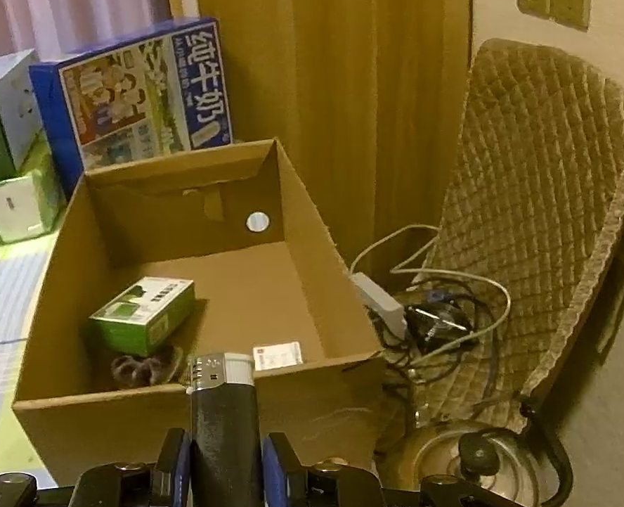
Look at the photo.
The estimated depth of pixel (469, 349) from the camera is 35.7 in.
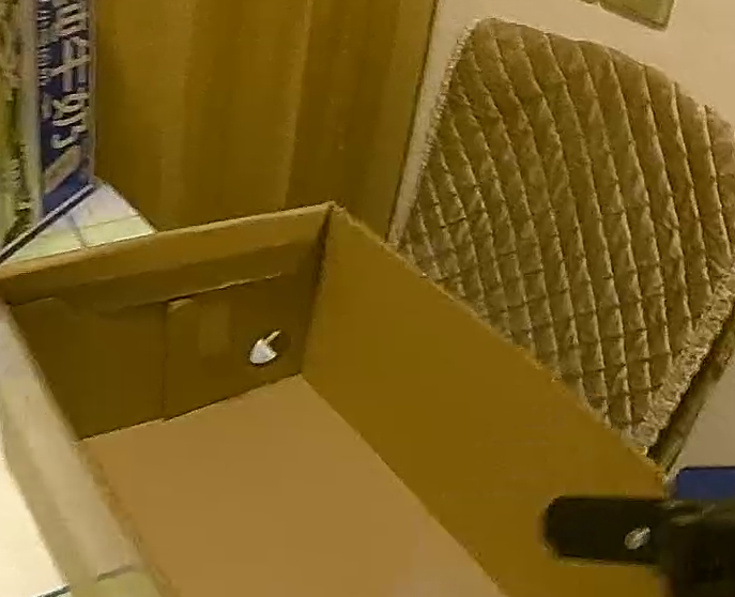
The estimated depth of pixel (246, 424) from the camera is 19.2 in.
